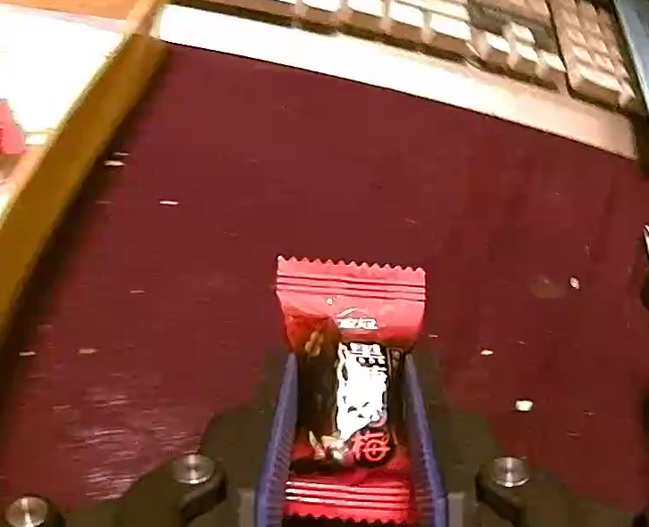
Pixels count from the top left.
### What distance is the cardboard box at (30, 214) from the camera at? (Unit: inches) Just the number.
6

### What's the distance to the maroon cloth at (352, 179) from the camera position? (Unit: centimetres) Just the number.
23

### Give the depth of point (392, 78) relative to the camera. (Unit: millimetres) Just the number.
279

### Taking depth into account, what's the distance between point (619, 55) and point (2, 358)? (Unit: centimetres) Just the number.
38

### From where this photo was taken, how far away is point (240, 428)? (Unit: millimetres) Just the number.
93

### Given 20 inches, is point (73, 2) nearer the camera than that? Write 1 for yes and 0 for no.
1

